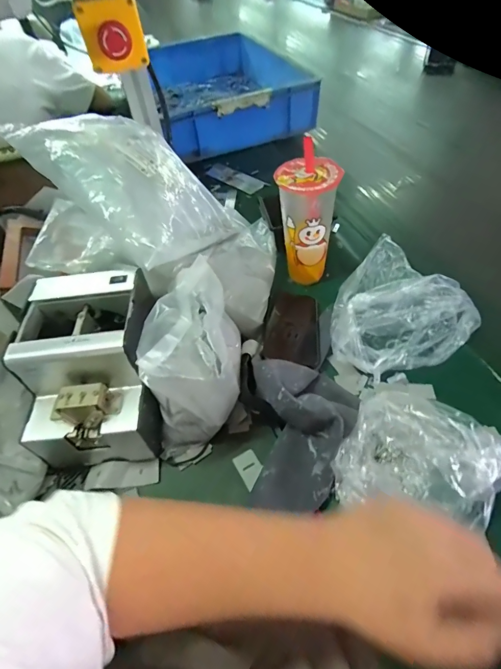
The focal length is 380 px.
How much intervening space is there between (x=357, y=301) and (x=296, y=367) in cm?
11.2

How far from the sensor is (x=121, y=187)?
0.458 metres

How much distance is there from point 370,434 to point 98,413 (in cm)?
29.1

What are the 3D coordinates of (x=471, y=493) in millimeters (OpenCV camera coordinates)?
(204, 146, 348)

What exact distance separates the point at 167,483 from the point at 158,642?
0.147 m

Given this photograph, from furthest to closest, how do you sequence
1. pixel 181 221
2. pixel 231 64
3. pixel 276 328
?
pixel 231 64, pixel 276 328, pixel 181 221

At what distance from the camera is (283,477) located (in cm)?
40.4

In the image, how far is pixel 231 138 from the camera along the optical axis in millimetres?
915

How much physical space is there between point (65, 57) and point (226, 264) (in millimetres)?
1590

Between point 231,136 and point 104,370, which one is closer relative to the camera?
point 104,370

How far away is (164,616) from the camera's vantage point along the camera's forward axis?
28.5 cm

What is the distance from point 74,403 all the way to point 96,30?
42.2cm

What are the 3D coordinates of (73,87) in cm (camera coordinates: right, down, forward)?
(-54.8, -76.4, 116.6)

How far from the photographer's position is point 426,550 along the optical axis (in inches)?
10.01

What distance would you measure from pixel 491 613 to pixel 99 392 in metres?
0.361

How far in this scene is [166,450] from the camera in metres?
0.441

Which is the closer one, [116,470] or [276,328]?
[116,470]

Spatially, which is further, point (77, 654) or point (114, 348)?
point (114, 348)

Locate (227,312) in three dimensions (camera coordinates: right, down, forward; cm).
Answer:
(-3.0, -2.8, 49.3)

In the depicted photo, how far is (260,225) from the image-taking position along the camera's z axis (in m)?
0.654

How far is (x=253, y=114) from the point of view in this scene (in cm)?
88.9

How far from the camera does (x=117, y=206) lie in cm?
45.3

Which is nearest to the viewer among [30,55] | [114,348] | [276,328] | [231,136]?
[114,348]
